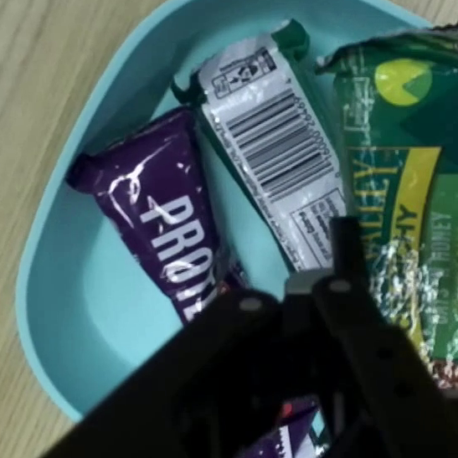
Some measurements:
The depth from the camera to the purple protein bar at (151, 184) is 7.9 in.
